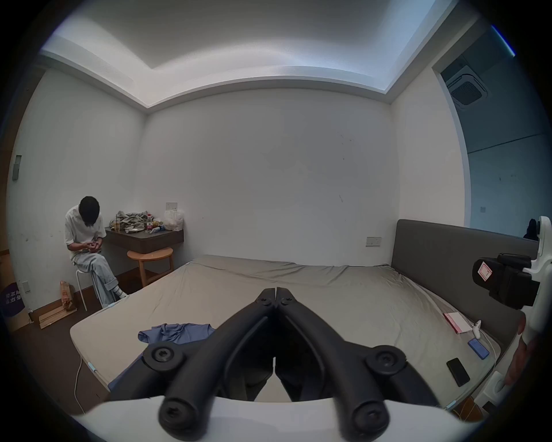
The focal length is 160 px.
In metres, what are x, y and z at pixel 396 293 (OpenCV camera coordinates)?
(0.835, 0.505, 0.870)

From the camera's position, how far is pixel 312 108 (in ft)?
4.650

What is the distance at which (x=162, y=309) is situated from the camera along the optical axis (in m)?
0.625

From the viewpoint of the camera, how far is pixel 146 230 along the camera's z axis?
131.3 centimetres

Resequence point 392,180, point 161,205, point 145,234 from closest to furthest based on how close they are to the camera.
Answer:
point 145,234 → point 392,180 → point 161,205

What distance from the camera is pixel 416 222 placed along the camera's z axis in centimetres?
107.1

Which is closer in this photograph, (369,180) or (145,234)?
(145,234)

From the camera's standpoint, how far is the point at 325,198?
1.468 meters

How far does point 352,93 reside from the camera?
134.4cm

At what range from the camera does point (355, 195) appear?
1443 mm

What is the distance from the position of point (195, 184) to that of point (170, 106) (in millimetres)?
1285

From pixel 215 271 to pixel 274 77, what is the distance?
6.422 feet

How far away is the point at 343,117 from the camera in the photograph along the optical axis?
54.91 inches

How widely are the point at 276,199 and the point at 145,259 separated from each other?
1249 mm

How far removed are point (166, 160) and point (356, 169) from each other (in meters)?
2.119

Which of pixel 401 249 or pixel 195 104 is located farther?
pixel 195 104

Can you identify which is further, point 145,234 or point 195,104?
point 195,104

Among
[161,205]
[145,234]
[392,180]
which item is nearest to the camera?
[145,234]

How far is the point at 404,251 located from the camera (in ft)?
3.923

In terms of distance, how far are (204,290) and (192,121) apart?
5.927 feet

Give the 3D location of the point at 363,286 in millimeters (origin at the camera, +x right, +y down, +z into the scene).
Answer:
(637, 480, 1031)

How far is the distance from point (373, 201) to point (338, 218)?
1.370 feet

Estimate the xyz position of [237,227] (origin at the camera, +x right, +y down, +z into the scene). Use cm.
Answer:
(-37.9, 6.0, 156.2)
